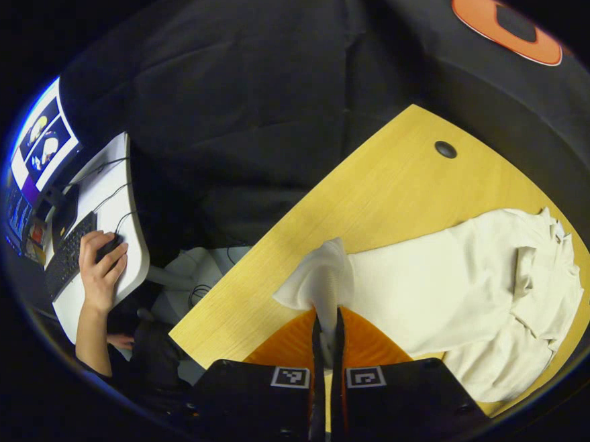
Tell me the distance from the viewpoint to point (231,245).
I'd say 115.7 centimetres.
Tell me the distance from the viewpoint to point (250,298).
I'd say 24.2 centimetres.
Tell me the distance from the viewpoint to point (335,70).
I'd say 45.7 centimetres.
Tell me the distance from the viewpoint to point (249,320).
I'd say 22.9 centimetres.
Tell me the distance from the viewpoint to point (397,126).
I'd say 37.3 centimetres.
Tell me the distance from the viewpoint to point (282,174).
I'd say 81.8 centimetres.
